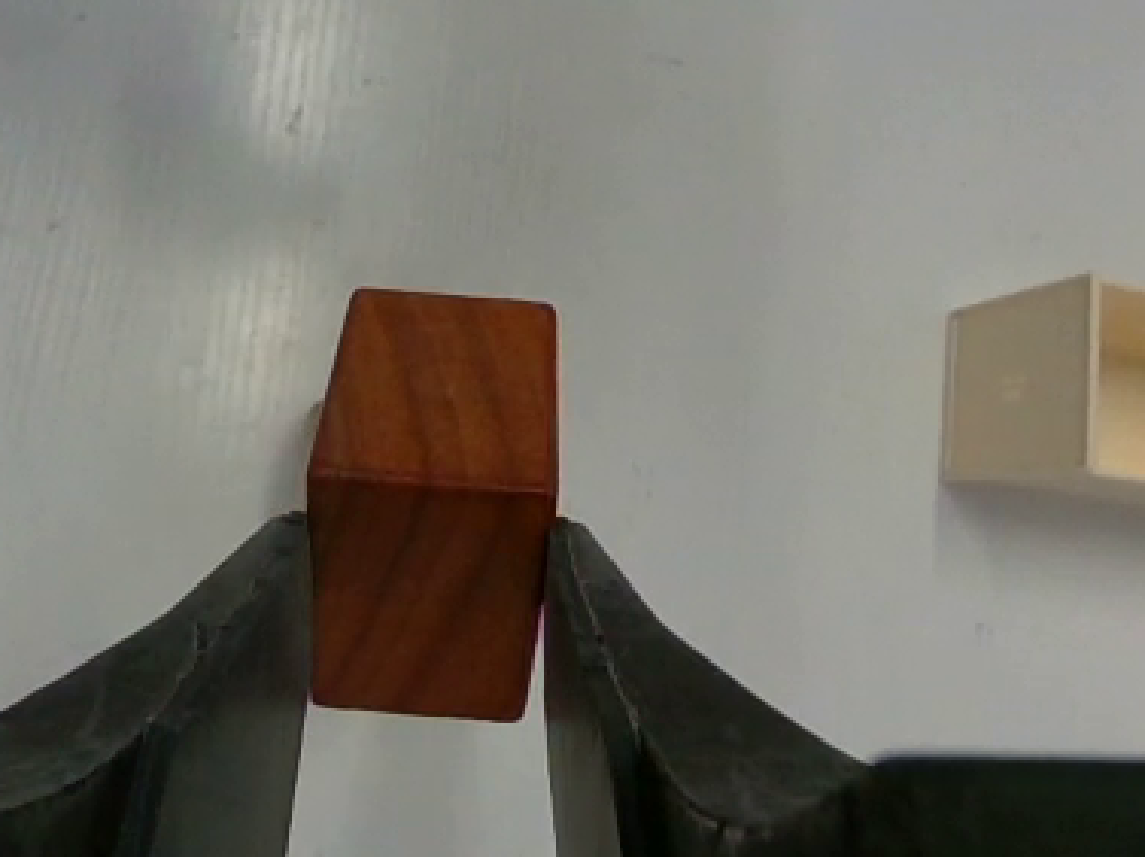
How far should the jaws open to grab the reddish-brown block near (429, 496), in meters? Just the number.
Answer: 0.029
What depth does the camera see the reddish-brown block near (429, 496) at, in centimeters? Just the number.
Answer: 13.9
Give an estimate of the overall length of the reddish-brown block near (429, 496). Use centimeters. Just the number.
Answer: 5.7
